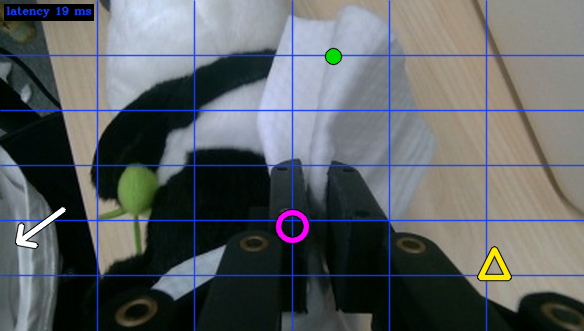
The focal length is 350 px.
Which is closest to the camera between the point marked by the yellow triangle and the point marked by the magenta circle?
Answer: The point marked by the magenta circle.
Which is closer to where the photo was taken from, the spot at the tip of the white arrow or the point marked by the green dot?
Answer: The point marked by the green dot.
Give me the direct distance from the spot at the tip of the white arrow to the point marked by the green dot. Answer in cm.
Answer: 33.1 cm.
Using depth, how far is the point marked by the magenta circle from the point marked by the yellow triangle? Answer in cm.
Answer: 21.9 cm.
